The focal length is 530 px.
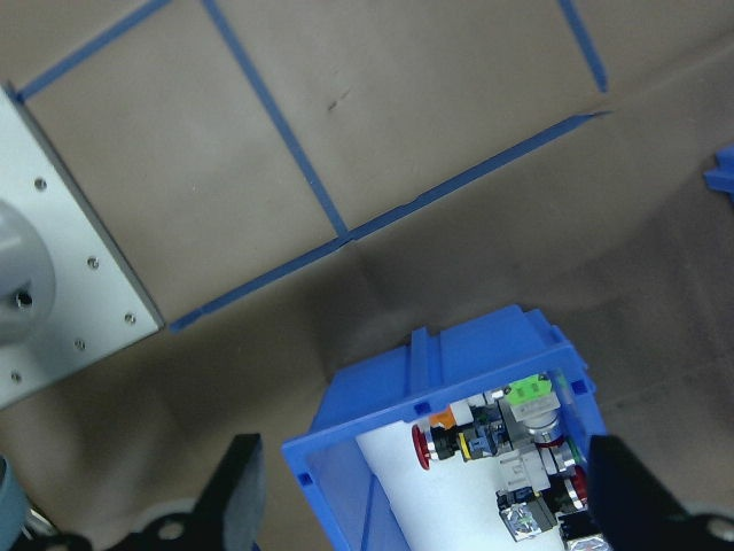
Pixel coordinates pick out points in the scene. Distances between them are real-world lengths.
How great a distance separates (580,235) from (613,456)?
13.39 inches

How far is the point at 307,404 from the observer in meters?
0.498

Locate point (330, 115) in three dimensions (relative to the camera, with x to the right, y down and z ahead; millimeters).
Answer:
(-34, -131, 434)

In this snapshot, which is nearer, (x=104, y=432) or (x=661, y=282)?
(x=661, y=282)

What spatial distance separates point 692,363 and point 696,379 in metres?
0.016

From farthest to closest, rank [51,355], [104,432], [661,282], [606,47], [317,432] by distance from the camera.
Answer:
[104,432] > [51,355] > [661,282] > [606,47] > [317,432]

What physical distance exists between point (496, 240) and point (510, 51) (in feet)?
0.486

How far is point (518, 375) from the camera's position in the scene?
0.325 metres

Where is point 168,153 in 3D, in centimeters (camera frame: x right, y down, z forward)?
(-17.5, -10.5, 45.4)

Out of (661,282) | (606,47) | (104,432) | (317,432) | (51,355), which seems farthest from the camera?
(104,432)

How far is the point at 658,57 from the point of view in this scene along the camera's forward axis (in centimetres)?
40.0

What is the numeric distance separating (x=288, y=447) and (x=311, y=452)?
0.016 meters

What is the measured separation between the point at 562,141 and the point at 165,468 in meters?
0.479

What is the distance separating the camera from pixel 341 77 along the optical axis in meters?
0.426

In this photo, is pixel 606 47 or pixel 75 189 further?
pixel 75 189

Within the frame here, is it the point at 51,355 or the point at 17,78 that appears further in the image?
the point at 51,355

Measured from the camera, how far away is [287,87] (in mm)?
432

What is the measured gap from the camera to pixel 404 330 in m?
0.471

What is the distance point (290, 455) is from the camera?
0.354 meters

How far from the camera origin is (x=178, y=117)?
446mm

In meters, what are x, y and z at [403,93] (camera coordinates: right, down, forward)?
(0.025, -0.146, 0.424)

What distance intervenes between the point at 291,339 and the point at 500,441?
20.0cm

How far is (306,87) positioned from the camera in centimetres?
43.0
